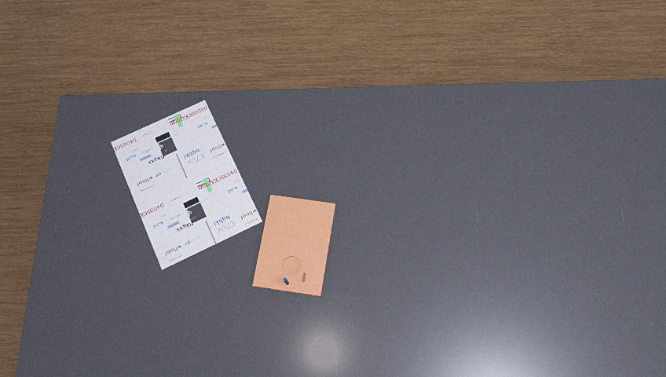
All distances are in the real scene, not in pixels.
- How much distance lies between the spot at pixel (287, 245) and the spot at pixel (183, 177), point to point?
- ~0.26 m
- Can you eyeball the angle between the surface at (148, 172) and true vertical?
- ~90 deg
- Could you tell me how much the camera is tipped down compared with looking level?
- ~71 deg
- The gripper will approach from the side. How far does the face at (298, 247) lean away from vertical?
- ~90 deg
